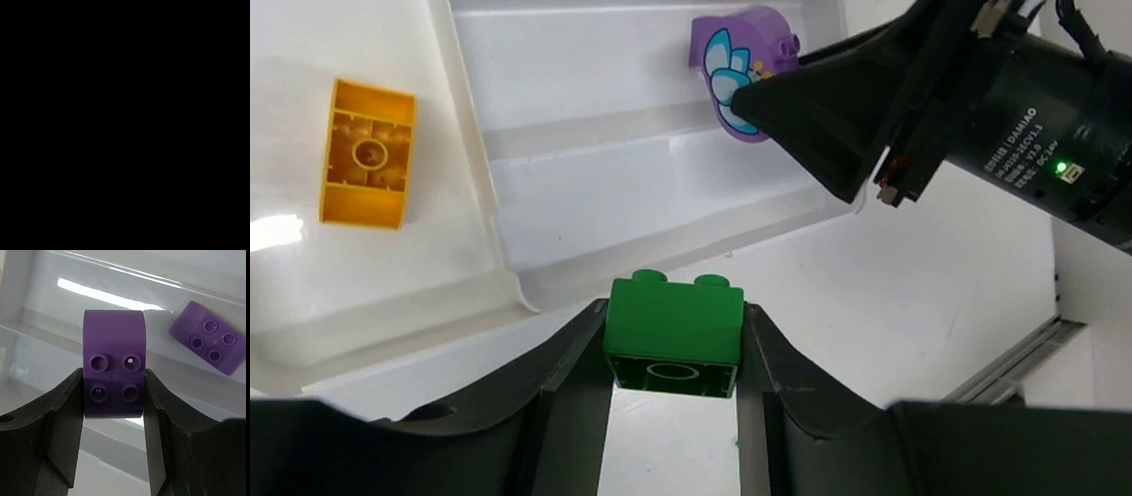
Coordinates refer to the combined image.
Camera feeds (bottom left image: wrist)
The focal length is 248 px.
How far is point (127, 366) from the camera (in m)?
0.12
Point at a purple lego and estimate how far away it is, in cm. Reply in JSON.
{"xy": [113, 358], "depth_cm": 12.2}
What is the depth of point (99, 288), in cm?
22.6
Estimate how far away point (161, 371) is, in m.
0.22
